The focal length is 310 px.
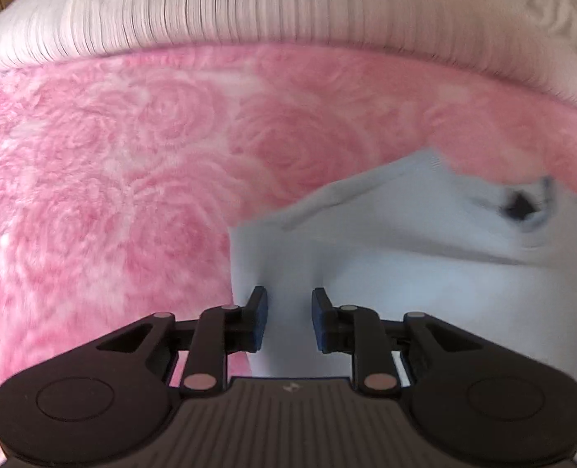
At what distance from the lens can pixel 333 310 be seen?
0.109 meters

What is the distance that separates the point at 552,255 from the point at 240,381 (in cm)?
30.9

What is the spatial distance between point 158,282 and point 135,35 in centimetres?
35.1

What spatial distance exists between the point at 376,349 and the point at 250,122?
251 mm

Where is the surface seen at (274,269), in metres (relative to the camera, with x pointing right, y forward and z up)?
(-0.009, 0.186, -0.022)

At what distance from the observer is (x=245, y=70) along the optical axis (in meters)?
0.326

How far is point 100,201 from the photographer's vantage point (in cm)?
22.2

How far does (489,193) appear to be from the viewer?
0.251 metres

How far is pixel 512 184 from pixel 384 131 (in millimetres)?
158

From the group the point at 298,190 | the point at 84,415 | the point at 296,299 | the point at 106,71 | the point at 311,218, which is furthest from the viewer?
the point at 106,71

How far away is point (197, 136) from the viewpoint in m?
0.266

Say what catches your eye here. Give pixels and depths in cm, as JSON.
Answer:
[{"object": "pillow", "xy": [256, 5], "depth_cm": 30.9}, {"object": "pink blanket", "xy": [111, 187], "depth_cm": 23.0}]

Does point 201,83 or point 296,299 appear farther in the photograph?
point 201,83

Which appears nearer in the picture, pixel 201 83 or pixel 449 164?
pixel 449 164

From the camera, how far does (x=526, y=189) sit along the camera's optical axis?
264 millimetres

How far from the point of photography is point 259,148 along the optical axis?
0.858ft

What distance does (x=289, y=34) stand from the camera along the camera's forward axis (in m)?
0.337

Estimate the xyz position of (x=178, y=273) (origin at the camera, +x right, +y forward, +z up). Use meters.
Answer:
(-0.074, 0.197, -0.026)
